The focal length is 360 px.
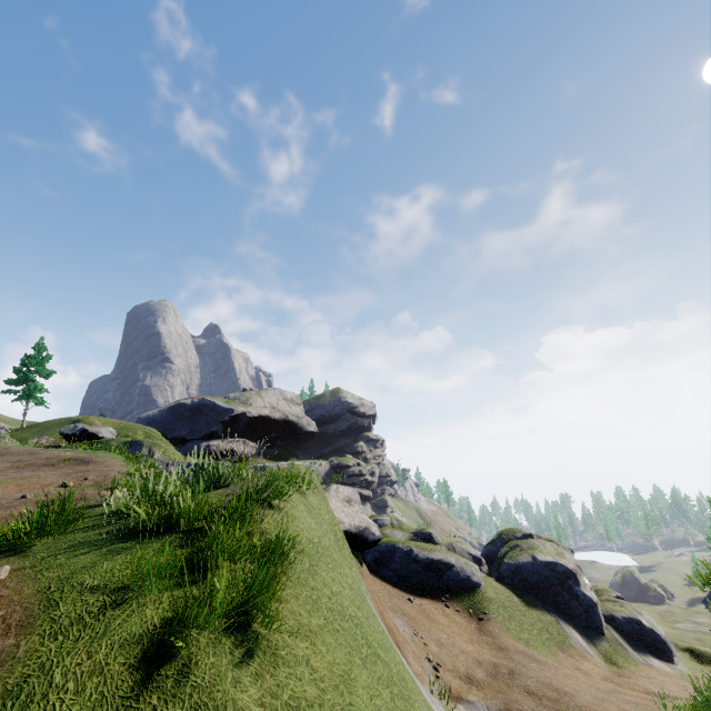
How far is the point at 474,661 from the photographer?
14.9 meters

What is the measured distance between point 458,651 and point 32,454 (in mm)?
22657

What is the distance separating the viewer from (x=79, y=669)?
3.20 meters

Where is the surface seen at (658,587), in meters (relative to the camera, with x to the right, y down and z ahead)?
(61.90, 47.36, 72.69)

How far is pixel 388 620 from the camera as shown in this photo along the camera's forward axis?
43.4 feet

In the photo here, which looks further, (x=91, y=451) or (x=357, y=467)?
(x=357, y=467)

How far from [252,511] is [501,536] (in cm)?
2408

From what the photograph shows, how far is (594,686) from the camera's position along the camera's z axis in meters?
14.6

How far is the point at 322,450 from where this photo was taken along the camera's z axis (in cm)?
7044

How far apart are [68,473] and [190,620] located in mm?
12789

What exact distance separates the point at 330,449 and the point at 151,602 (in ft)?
225

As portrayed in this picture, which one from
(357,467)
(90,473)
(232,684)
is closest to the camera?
(232,684)

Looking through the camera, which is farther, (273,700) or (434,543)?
(434,543)

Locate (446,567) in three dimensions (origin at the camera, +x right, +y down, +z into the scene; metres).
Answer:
(5.15, 12.04, 20.22)

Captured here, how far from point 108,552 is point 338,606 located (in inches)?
155

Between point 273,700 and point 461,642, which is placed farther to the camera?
point 461,642

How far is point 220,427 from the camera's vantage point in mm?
49406

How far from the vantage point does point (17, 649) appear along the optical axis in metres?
3.26

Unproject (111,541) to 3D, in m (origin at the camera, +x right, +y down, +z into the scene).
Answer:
(-3.63, 2.77, 5.29)

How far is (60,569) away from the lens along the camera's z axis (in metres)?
4.41

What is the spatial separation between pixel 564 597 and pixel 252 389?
53.1m

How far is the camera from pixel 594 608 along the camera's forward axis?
21219 mm

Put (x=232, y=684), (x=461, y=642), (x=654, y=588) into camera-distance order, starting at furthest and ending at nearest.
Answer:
(x=654, y=588) → (x=461, y=642) → (x=232, y=684)
